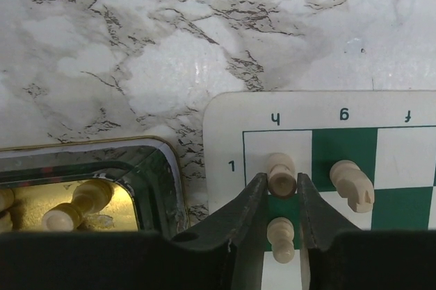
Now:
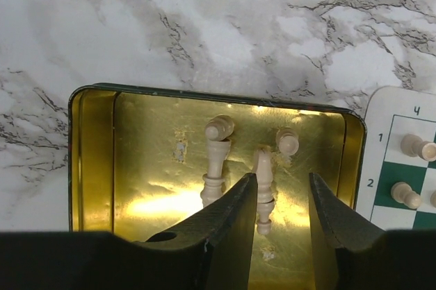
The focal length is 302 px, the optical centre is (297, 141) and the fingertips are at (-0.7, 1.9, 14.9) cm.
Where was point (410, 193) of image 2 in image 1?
[284, 238]
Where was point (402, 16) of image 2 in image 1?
out of view
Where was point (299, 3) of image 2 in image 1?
out of view
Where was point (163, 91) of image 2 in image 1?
out of view
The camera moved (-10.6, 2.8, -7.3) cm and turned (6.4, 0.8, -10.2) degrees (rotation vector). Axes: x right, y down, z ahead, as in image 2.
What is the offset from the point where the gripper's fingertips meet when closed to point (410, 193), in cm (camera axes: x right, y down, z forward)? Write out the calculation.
Same point in image 1: (284, 238)
Lens distortion: small
Without the rotation = (284, 238) rotated by (-6.4, -0.8, 10.2) degrees = (258, 272)
Shift in x = 258 − 410 = -152 px
Pixels from centre = 258 − 297 = -39 px
Depth = (focal length × move right − pixels from centre × move ahead) / shift = (302 × (-10.6) − (-39) × (-7.3)) / (-152) = (-3201.2 − 284.7) / (-152) = -3485.9 / (-152) = 22.9 cm
Right of the camera = (x − centre x) × depth / focal length = (410 − 297) × 22.9 / 302 = 8.6 cm
Down from the camera = (y − centre y) × depth / focal length = (193 − 141) × 22.9 / 302 = 3.9 cm
Offset = (right, down, depth) − fingertips = (8.6, 3.9, 22.9) − (-0.7, 1.9, 14.9) = (9.3, 2.0, 8.0) cm
Would closing now pinch that exact spot? no
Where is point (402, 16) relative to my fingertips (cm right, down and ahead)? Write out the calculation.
Same point in image 1: out of view, so can't triangulate
Depth by eye ≈ 22.5 cm
Right of the camera ≈ 8.0 cm
Down from the camera ≈ -9.4 cm
Offset = (right, down, depth) − fingertips = (8.0, -9.4, 22.5) − (-0.7, 1.9, 14.9) = (8.7, -11.3, 7.6) cm
Would closing now pinch that exact spot? no
